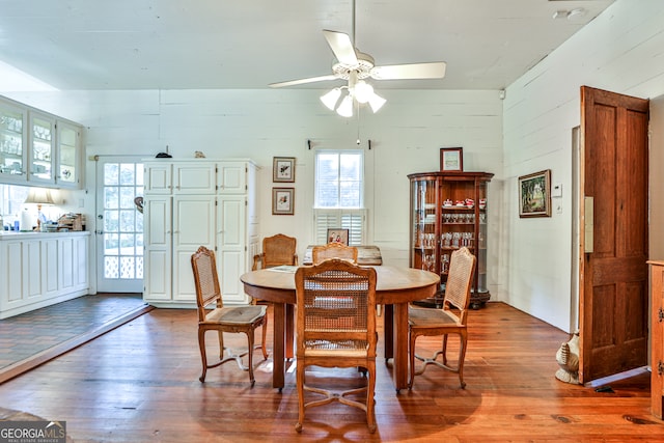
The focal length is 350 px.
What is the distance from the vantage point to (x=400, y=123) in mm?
5188

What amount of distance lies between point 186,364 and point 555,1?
14.4 ft

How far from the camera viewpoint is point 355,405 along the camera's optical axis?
6.72 ft

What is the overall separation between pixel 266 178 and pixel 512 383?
156 inches

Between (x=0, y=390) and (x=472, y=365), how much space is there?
135 inches

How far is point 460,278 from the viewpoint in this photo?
2.64m

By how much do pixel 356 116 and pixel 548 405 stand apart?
413 centimetres

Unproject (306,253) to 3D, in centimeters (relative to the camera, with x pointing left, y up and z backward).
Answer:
(34, -43, -472)

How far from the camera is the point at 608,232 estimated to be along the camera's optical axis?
2.55 m

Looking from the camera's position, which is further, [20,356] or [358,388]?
[20,356]

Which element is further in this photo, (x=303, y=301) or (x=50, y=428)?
(x=303, y=301)

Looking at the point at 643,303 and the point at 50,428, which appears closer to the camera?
the point at 50,428

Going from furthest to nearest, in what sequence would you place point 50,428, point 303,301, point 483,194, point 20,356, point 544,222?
point 483,194
point 544,222
point 20,356
point 303,301
point 50,428

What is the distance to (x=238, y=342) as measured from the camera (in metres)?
3.39

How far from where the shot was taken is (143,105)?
17.2 ft

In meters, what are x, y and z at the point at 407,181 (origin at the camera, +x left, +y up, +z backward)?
(-1.11, 0.60, -5.18)

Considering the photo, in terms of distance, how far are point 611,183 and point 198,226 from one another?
4.34 meters

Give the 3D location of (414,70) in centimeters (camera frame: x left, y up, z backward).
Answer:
(-59, 108, -249)

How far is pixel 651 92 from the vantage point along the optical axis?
2.71m

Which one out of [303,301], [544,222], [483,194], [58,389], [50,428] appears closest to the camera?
[50,428]

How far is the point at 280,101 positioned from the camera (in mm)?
5207

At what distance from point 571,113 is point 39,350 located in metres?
5.58

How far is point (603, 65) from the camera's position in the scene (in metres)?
3.23
